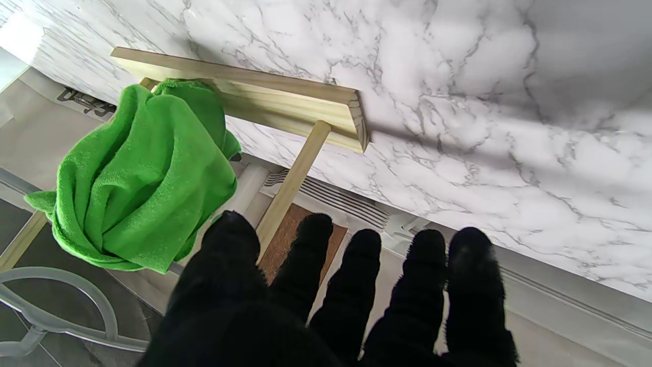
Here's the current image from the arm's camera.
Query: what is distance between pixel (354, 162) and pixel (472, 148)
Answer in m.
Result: The distance of pixel (354, 162) from pixel (472, 148) is about 0.154 m.
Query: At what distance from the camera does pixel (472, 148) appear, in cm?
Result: The camera sees pixel (472, 148) at a depth of 21.5 cm.
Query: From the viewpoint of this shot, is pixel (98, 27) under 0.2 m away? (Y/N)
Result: N
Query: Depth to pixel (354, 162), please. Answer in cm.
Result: The depth of pixel (354, 162) is 34.9 cm.
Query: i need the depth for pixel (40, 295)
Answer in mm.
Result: Pixel (40, 295) has a depth from the camera of 579 mm.
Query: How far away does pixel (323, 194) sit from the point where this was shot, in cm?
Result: Seen from the camera, pixel (323, 194) lies at a depth of 51.8 cm.
